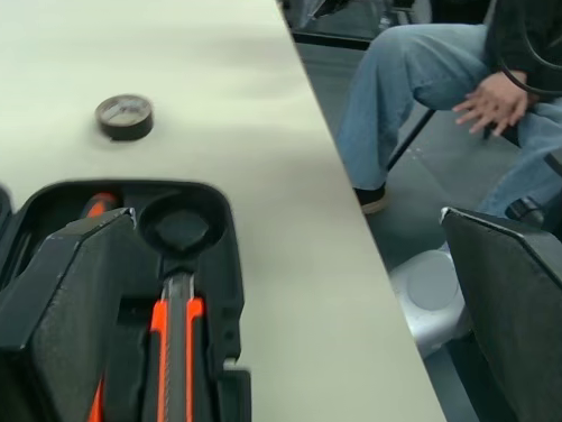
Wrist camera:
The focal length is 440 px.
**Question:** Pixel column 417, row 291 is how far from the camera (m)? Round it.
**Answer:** 0.47

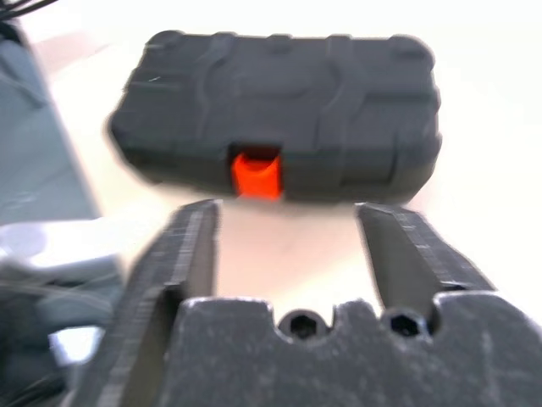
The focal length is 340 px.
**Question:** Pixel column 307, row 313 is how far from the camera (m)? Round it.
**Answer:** 0.06

